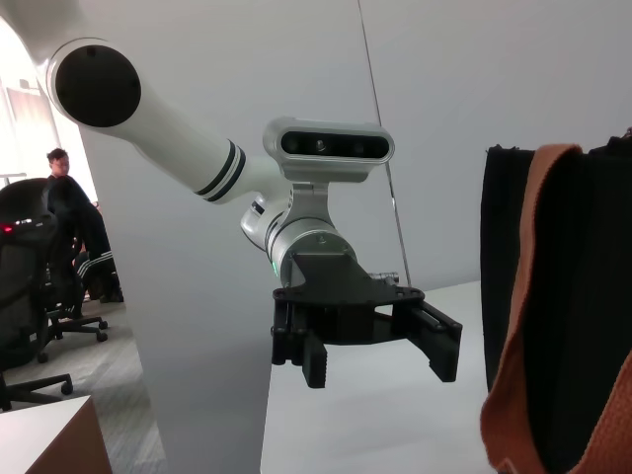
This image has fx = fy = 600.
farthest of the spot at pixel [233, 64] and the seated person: seated person
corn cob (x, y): not found
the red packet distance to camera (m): not in this picture
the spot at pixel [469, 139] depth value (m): 0.832
